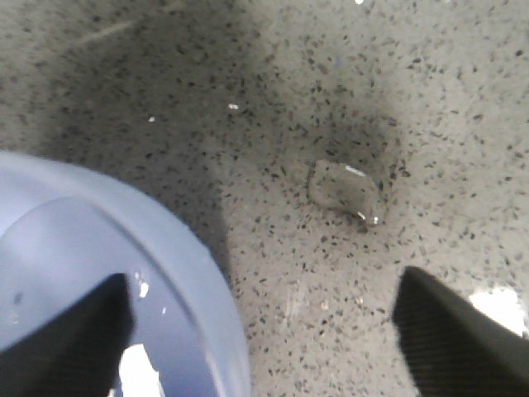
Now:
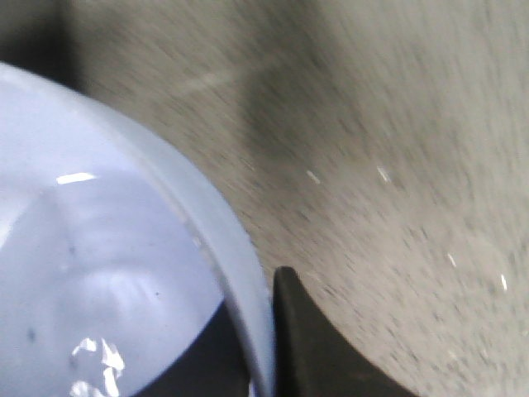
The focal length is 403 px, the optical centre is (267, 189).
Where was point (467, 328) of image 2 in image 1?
[340, 277]
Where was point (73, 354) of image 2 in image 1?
out of view
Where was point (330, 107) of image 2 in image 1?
[156, 20]
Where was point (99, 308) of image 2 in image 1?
out of view
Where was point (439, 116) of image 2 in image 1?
[288, 21]
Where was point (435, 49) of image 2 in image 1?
out of view
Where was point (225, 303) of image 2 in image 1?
on the gripper
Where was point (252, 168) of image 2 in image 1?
[70, 112]
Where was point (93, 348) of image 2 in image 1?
out of view
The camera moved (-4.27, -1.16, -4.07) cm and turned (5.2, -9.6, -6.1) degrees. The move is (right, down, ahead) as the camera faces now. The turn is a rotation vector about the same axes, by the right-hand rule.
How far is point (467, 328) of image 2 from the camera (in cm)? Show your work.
Match in image 1: (340, 277)
Lens distortion: small
With the camera's turn undone = (340, 277) rotated by (-5.2, 9.6, 6.1) degrees = (403, 333)
Disparity in x = 403 - 467 = -64 px
Pixels from centre = 403 - 267 = 136 px
Depth = (focal length * move right - pixels from centre * move ahead) / disparity = (403 * (-4.27) - 136 * (-4.07)) / (-64) = (-1720.81 - (-553.52)) / (-64) = -1167.29 / (-64) = 18.2 cm
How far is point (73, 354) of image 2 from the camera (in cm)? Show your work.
Match in image 1: out of view, so can't triangulate
Estimated depth: about 16.7 cm
